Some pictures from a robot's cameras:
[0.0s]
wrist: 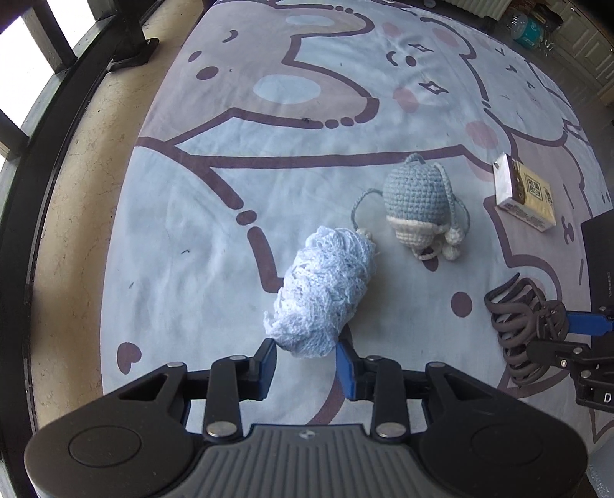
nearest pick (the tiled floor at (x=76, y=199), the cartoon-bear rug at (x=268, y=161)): the cartoon-bear rug
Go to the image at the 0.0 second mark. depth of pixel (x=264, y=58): 9.5 inches
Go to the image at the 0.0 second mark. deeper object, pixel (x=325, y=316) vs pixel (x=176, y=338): pixel (x=176, y=338)
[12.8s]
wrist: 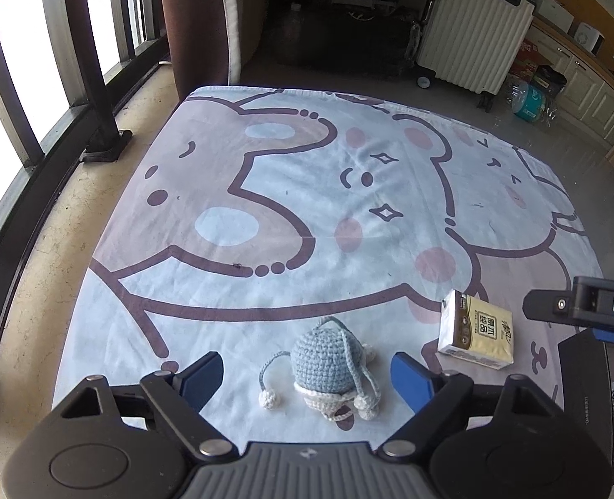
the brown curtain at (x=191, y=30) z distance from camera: 15.1 inches
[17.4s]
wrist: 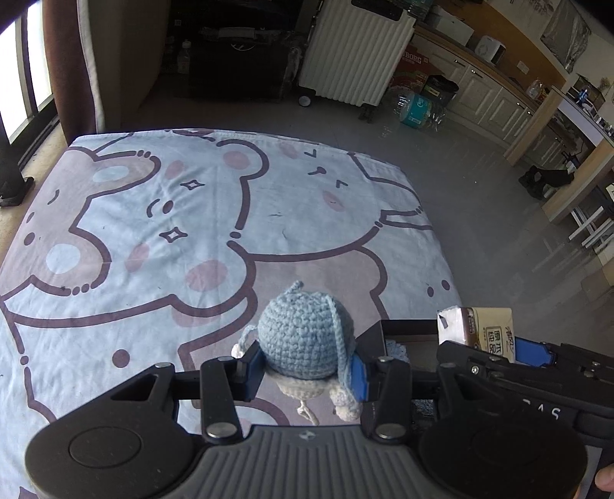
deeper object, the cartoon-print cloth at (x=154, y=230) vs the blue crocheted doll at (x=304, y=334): the cartoon-print cloth
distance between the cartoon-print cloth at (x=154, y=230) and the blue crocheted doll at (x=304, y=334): 12.0 inches
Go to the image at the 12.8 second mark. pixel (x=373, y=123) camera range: 17.0 inches
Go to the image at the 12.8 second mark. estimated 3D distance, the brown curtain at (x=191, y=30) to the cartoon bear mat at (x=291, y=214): 14.5 inches
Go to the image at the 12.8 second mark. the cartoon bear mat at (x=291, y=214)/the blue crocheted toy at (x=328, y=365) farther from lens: the cartoon bear mat
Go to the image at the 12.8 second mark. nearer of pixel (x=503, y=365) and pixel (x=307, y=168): pixel (x=503, y=365)
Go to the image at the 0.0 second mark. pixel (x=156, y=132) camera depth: 8.8 inches
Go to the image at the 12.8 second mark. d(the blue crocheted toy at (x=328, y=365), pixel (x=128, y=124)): 22.6 inches
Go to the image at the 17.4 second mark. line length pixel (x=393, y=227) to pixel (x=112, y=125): 26.3 inches
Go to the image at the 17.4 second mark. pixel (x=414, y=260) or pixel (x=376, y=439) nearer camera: pixel (x=376, y=439)
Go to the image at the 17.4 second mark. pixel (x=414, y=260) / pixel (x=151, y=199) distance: 16.2 inches
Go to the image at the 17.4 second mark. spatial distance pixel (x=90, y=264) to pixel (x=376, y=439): 14.6 inches
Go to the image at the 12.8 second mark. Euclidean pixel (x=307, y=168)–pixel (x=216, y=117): 6.7 inches
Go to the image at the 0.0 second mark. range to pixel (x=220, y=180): 8.3 inches
